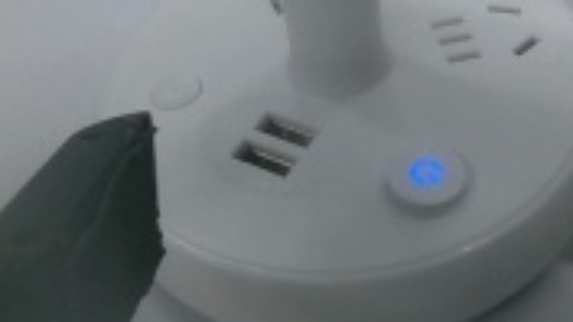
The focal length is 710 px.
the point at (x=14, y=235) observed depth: 0.075 metres
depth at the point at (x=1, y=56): 0.229 metres
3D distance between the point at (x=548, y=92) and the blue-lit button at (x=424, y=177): 0.036 metres
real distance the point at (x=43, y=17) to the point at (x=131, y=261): 0.171 metres
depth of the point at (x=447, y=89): 0.149 metres
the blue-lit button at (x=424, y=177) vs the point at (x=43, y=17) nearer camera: the blue-lit button at (x=424, y=177)
